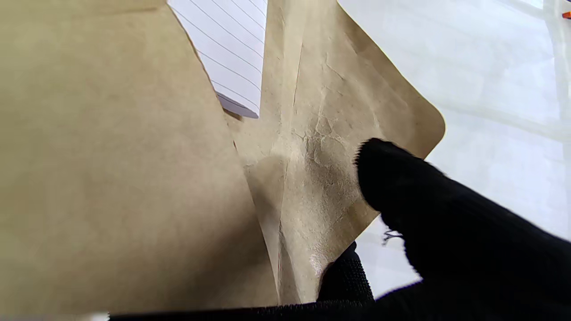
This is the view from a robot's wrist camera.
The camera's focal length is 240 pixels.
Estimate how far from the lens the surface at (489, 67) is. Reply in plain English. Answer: Measured from the camera, the surface at (489, 67) is 66.1 cm away.
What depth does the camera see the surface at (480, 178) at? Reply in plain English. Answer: Along the camera's viewing axis, the surface at (480, 178) is 56.6 cm out.
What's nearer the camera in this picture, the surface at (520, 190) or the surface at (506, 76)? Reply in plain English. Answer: Depth-wise, of the surface at (520, 190) and the surface at (506, 76), the nearer is the surface at (520, 190).
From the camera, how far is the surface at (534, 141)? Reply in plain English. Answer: The camera is separated from the surface at (534, 141) by 61.3 cm.
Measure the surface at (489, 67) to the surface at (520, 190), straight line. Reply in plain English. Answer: A string stretched from the surface at (489, 67) to the surface at (520, 190) would measure 33.9 cm.
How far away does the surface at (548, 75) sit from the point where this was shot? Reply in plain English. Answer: The distance from the camera to the surface at (548, 75) is 67.9 cm.
